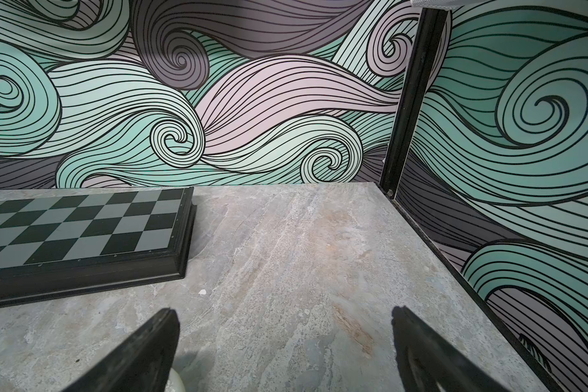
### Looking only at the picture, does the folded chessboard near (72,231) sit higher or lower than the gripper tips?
higher

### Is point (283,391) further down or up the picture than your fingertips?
down

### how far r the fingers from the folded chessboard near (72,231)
roughly 0.328 meters

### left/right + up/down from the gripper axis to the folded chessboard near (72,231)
0.270 meters left / 0.079 meters down

